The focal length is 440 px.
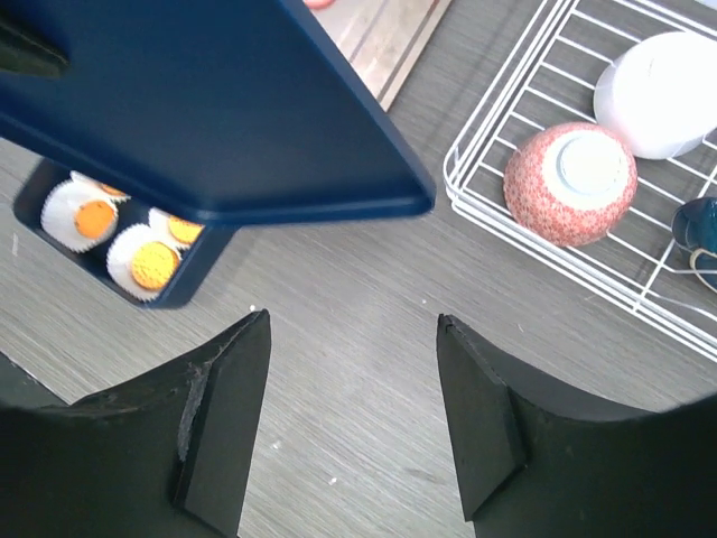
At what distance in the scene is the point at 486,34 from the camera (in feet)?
1.50

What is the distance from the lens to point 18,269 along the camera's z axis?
0.47 meters

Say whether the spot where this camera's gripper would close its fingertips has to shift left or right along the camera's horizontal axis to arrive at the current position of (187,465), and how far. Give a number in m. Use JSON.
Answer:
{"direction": "left", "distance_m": 0.028}

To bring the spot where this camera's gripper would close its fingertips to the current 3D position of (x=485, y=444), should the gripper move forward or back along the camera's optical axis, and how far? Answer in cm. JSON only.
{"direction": "back", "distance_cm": 6.0}

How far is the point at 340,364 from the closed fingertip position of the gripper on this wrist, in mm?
292

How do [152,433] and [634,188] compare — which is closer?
[152,433]

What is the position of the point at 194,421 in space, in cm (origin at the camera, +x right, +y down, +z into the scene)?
(-3.1, 2.8, 8.1)

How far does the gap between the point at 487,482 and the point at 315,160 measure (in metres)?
0.16

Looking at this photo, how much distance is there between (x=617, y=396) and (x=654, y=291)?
105 mm

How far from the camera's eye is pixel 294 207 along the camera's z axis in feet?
0.86

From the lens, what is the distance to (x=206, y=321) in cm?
44.8

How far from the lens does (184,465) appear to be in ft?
0.25

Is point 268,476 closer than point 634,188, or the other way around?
point 634,188

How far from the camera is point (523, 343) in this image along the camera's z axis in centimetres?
41.9

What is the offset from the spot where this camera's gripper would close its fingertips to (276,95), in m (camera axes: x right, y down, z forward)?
(-0.028, -0.081, 0.010)

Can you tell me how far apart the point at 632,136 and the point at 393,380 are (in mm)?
311

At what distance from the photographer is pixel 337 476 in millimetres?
419

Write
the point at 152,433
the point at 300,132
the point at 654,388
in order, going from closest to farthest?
the point at 152,433
the point at 300,132
the point at 654,388

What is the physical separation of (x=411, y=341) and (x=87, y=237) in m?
0.35

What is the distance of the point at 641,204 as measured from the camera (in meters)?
0.42

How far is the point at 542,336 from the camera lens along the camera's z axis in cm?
41.8

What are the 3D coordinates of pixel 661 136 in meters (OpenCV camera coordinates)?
(0.259, -0.114, 0.372)

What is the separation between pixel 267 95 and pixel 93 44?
6.0cm

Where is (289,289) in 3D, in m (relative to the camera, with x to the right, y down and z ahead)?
(-0.071, 0.021, 0.444)

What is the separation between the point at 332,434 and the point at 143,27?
0.37 m

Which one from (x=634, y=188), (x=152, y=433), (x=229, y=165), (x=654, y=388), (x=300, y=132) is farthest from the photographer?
(x=654, y=388)

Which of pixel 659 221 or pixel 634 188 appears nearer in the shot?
pixel 634 188
